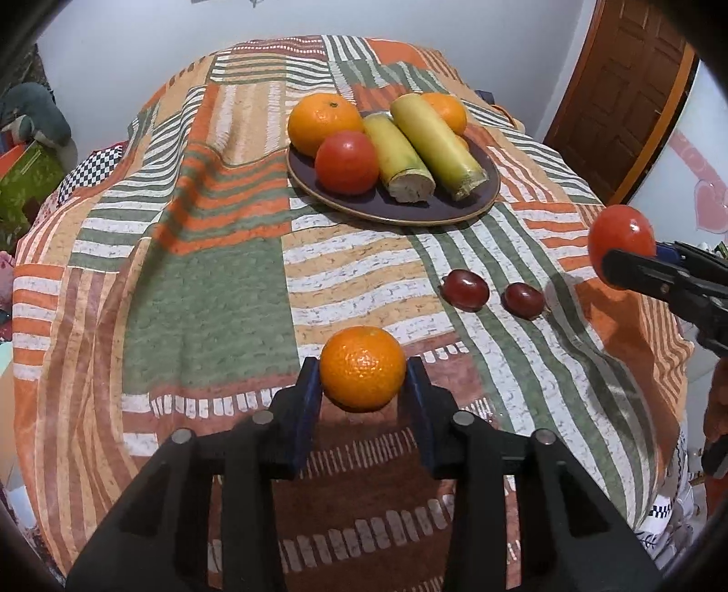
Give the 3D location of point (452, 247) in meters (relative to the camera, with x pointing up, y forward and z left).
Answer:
(0.032, 0.181, -0.059)

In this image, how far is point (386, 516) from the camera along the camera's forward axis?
89 millimetres

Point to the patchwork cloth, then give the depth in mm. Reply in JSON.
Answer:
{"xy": [205, 282], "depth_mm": 155}

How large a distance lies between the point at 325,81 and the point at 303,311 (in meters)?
0.391

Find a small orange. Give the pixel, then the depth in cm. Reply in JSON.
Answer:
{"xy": [363, 368], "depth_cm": 10.3}

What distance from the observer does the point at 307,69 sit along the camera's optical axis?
34.1 cm

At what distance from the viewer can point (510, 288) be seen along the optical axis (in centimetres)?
15.5

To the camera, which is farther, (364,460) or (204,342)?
(204,342)

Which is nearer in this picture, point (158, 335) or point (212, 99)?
point (158, 335)

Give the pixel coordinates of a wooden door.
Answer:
[623, 91]

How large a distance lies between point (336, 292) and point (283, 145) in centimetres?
17.9

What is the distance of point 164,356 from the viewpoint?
0.120 meters

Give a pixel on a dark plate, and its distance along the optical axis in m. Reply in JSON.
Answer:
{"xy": [445, 206], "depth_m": 0.204}

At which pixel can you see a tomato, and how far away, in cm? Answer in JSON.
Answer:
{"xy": [346, 161], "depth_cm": 17.7}

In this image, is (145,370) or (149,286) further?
(149,286)

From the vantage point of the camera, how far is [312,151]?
21.2cm

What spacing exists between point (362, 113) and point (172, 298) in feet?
0.882

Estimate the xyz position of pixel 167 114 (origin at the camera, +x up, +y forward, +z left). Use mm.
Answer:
(270, 277, 297)

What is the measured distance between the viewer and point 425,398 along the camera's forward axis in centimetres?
8.9

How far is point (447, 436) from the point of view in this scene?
71 millimetres

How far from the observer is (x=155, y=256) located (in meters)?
0.147
